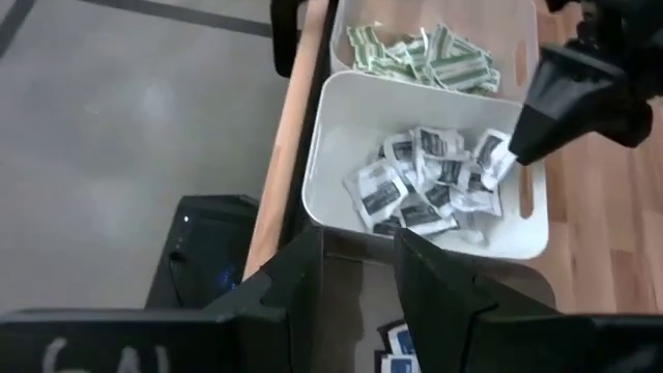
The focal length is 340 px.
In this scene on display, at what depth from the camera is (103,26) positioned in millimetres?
1359

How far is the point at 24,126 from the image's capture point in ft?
3.920

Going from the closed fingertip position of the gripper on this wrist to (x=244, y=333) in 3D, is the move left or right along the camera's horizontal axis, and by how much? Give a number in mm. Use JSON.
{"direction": "left", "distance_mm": 19}

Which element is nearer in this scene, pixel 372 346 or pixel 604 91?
pixel 604 91

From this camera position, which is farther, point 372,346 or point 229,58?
point 229,58

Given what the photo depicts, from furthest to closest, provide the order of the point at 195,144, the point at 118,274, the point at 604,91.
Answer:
the point at 195,144, the point at 118,274, the point at 604,91

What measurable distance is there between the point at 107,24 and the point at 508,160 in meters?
1.649

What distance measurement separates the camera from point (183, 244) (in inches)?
28.97

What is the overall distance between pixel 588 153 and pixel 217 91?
124.2 cm

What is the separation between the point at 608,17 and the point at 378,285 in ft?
0.836

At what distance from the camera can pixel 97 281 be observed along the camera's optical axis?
1056 millimetres

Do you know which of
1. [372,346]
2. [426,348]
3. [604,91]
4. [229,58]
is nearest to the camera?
[426,348]

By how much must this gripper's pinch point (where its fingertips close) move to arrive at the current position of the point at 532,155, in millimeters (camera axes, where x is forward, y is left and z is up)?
(145, -142, 45)

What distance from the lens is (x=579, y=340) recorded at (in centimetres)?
3.9

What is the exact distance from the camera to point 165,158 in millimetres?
1207

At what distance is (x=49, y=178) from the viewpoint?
1143 millimetres

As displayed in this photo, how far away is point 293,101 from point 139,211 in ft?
3.328

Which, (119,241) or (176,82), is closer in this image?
(119,241)

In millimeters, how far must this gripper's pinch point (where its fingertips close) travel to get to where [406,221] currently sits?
212

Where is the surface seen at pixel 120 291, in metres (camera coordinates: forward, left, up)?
(1.053, 0.675, -0.324)

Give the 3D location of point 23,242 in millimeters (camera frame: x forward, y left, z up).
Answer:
(1070, 1001, -173)

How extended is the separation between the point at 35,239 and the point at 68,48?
76.5 centimetres

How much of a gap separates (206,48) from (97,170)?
0.631m

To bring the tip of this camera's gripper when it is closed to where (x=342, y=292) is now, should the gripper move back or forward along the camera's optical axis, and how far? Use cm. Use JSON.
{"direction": "forward", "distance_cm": 19.6}

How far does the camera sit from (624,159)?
0.384 m

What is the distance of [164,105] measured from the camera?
4.174 ft

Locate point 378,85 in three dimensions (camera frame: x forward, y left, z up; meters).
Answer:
(0.298, -0.040, 0.092)
